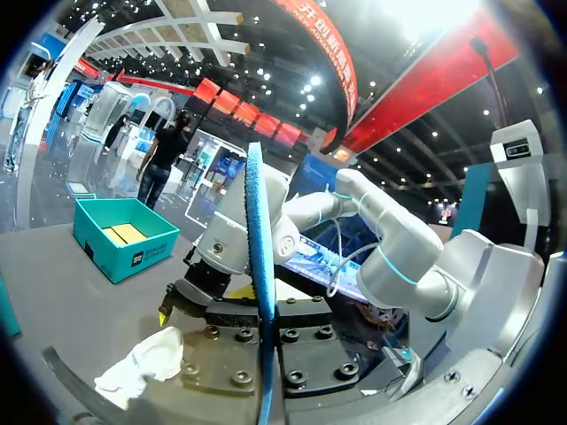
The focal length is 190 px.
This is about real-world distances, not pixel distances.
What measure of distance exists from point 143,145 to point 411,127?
7.819 m

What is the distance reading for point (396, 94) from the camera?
129.27 inches

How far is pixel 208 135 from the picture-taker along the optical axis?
601.9cm

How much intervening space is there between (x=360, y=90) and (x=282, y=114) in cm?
316.8

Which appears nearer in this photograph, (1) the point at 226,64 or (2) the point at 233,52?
(2) the point at 233,52

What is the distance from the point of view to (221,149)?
6162mm

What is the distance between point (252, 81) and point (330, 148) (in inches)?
147.12

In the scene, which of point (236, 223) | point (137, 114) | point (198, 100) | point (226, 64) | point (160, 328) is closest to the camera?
point (236, 223)

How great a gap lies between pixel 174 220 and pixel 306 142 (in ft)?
17.264

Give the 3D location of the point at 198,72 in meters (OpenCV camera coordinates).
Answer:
(-3.133, -5.574, 5.513)

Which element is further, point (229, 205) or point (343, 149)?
point (343, 149)

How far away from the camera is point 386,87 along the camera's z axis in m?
3.518

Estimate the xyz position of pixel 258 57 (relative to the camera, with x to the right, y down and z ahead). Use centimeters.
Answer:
(-53.9, -464.2, 423.0)

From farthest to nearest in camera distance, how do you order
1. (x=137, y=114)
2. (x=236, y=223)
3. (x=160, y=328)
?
(x=137, y=114)
(x=160, y=328)
(x=236, y=223)

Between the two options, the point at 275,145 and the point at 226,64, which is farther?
the point at 275,145

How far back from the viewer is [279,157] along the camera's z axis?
21.342 ft

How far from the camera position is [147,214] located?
72.6 cm

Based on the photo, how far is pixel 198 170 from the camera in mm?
5991

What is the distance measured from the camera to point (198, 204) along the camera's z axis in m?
4.928

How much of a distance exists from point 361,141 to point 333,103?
172.3cm

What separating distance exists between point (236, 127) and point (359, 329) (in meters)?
6.888

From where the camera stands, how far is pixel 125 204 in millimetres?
653

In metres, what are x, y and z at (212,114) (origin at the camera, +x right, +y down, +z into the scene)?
(-2.388, -3.601, 6.075)
